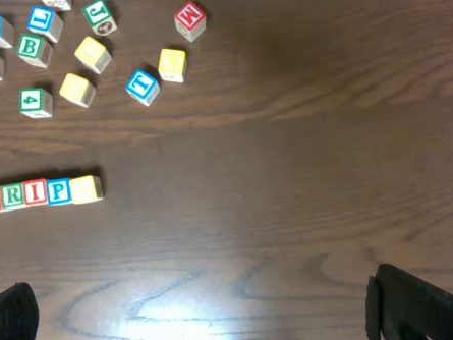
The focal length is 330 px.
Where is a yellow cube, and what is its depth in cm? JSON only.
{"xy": [173, 56], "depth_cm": 41.4}
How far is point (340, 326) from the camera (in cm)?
41.2
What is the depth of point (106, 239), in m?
0.434
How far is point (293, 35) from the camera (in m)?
0.440
